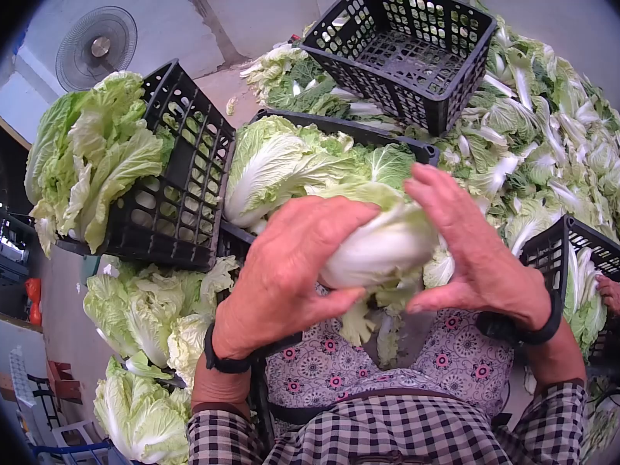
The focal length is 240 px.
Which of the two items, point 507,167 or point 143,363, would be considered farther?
point 507,167

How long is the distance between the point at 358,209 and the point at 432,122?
1.720 feet

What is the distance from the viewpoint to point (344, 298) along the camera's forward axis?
0.585ft

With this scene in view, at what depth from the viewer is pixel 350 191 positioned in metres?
0.271

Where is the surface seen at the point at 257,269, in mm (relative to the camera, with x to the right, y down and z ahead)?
(-36, 25, 157)

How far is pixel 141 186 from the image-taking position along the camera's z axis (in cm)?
29.5

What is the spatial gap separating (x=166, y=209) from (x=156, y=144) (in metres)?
0.159

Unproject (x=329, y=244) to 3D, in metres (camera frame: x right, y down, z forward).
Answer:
(0.011, 0.007, 0.138)

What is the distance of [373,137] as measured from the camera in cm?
48.0

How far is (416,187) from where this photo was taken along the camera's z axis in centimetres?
16.7

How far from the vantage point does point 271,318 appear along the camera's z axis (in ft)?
0.507

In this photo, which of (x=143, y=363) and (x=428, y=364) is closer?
(x=428, y=364)

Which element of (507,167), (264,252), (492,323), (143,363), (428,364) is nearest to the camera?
(264,252)

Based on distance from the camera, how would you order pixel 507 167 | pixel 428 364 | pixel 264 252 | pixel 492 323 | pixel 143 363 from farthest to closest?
pixel 507 167
pixel 143 363
pixel 428 364
pixel 492 323
pixel 264 252

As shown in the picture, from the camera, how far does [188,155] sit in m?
0.387

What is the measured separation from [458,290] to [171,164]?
1.418ft

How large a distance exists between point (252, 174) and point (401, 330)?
1.779ft

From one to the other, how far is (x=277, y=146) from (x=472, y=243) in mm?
385

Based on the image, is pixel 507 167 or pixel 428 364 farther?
pixel 507 167

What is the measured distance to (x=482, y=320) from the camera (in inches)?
7.99

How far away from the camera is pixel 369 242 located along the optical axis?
17.5 cm

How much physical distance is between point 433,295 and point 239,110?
3.901ft

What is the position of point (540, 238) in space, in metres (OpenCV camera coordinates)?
(0.597, 0.011, 0.401)
